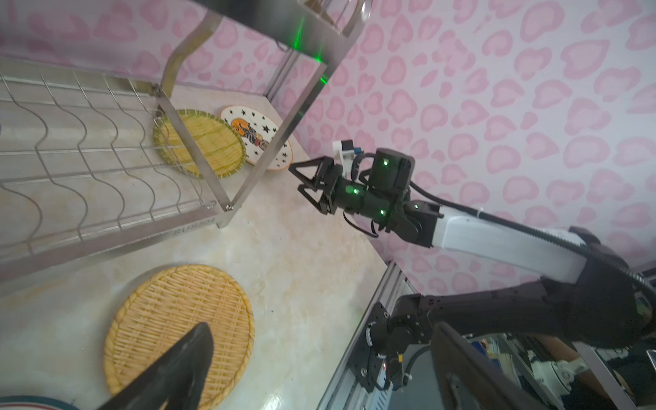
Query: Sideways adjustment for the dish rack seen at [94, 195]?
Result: 0.334 meters left
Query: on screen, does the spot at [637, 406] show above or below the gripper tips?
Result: below
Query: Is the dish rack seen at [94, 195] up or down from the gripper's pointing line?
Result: down
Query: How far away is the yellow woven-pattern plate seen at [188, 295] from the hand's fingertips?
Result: roughly 0.320 meters
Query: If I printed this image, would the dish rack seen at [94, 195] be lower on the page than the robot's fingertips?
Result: no
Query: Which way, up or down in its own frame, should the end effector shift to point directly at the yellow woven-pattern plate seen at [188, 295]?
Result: down
